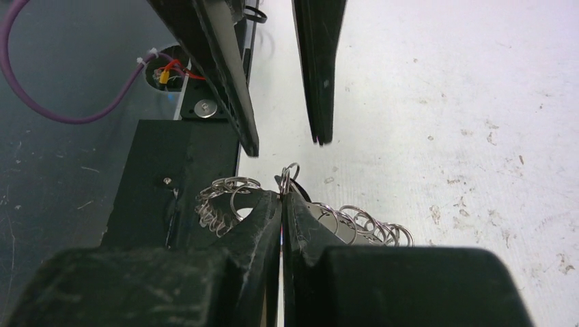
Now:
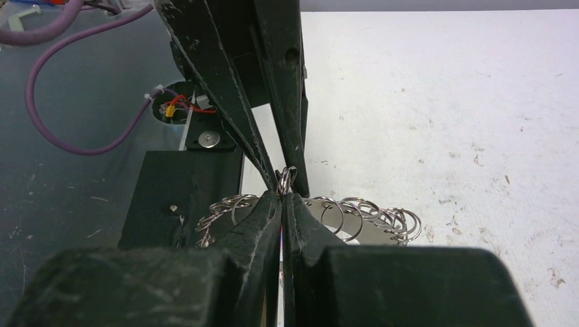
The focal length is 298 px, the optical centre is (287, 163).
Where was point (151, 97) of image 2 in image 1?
[144, 62]
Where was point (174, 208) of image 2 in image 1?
[168, 181]
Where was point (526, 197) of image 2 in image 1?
[540, 179]
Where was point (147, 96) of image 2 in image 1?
[139, 60]
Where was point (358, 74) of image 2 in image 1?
[367, 42]
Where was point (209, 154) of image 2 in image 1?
[205, 124]
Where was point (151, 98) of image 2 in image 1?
[144, 63]
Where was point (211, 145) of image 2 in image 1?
[207, 115]
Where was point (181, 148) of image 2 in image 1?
[176, 117]
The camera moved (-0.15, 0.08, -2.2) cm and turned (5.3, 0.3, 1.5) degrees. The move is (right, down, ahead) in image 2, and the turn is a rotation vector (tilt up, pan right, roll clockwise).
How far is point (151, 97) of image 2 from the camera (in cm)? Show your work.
Match in image 1: (144, 62)
Lens distortion: small
With the camera's turn undone = (144, 62) rotated by (-5.3, -0.3, -1.5) degrees = (144, 95)
Parallax in x = 144 − 151 = -7 px, too small to triangulate
Depth ≈ 46.4 cm
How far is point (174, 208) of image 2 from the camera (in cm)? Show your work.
Match in image 1: (168, 181)
Lens distortion: small
With the camera's turn undone = (168, 181) rotated by (-5.3, -0.3, -1.5) degrees = (166, 212)
Parallax in x = 166 − 174 = -8 px, too small to triangulate
Depth ≈ 36.2 cm
